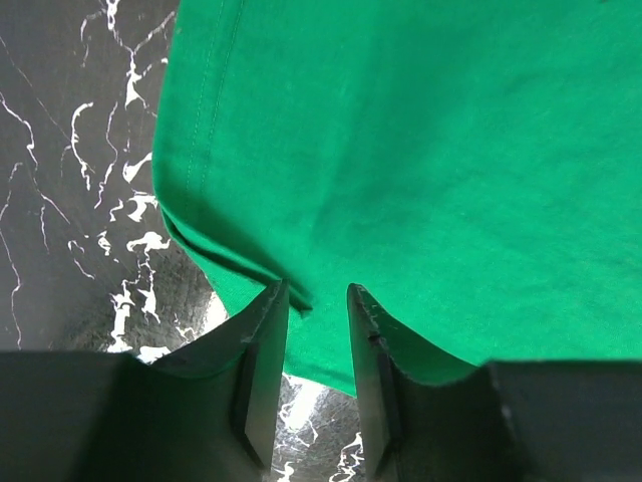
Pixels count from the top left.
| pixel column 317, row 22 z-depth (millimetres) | 130 |
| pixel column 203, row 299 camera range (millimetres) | 203 |
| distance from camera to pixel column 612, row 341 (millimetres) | 181 |
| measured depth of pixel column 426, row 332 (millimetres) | 194 |
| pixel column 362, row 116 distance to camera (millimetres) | 145 |
